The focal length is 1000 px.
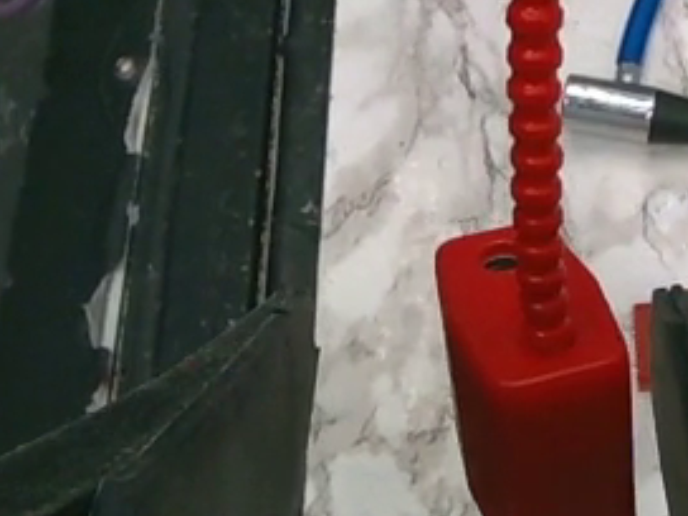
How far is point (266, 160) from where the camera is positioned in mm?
489

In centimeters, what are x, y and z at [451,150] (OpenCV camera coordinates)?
(5.0, -5.0, 45.6)

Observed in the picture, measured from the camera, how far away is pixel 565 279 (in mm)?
118

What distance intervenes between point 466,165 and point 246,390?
1.122 ft

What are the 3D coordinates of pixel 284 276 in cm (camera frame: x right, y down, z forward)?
(-2.6, 0.8, 46.4)

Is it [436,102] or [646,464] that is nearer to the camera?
[646,464]

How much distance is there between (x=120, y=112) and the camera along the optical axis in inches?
20.45

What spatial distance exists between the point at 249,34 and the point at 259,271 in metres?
0.13

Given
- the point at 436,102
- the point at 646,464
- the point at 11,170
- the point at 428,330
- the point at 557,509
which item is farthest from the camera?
the point at 11,170

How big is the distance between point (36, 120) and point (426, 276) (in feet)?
0.74

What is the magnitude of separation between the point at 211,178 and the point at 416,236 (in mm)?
108

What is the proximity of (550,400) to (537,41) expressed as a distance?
42 millimetres

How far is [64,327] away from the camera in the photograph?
19.15 inches

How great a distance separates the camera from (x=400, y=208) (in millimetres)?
454

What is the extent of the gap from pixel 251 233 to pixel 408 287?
0.270ft

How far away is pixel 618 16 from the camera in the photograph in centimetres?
45.0

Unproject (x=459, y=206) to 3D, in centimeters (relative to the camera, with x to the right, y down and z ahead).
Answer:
(5.2, -2.3, 44.5)

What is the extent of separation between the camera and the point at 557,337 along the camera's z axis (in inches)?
4.44

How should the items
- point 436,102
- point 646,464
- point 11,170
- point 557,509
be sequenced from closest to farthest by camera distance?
point 557,509, point 646,464, point 436,102, point 11,170

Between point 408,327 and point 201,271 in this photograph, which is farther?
point 201,271

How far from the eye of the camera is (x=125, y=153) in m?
0.51

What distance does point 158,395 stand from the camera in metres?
0.11

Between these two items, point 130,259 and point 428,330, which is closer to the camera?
point 428,330
